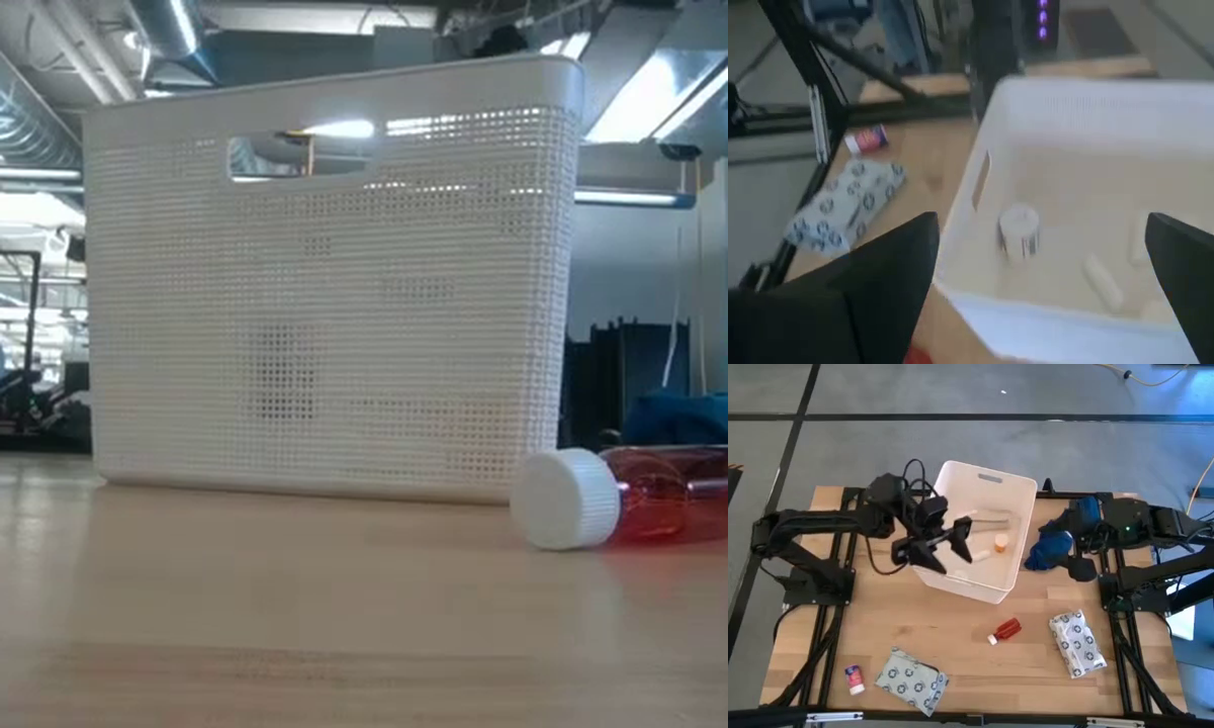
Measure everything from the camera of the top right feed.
Are my finger tips less than 20 centimeters off from the small white bottle at (1018, 229)?
(A) No
(B) Yes
-> (A) No
